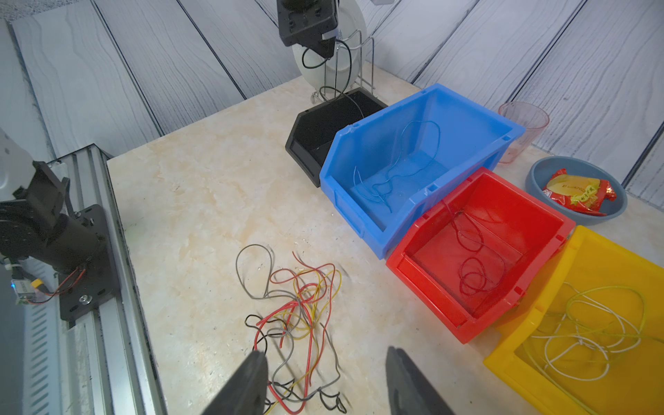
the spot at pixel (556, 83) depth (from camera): 40 centimetres
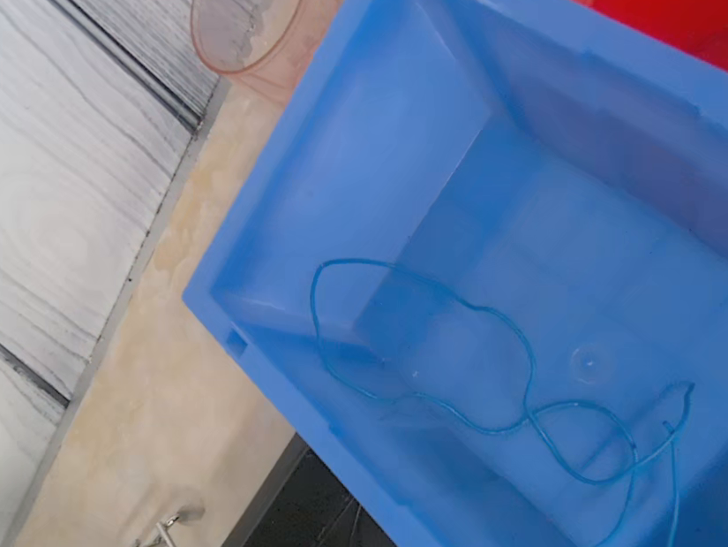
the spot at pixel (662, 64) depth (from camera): 16 centimetres
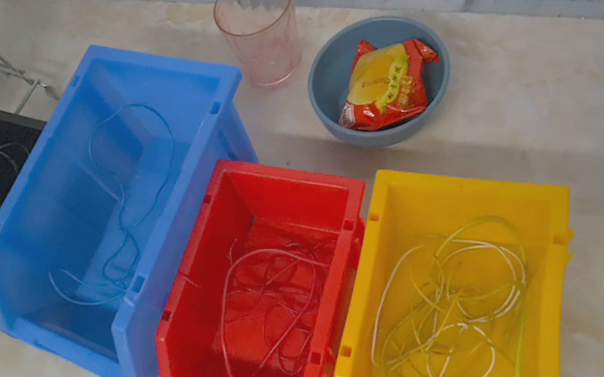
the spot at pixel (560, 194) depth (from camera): 33 centimetres
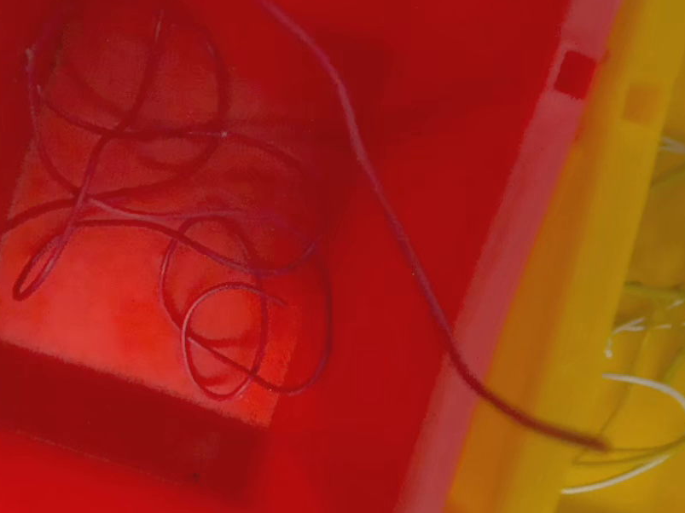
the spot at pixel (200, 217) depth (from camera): 17 centimetres
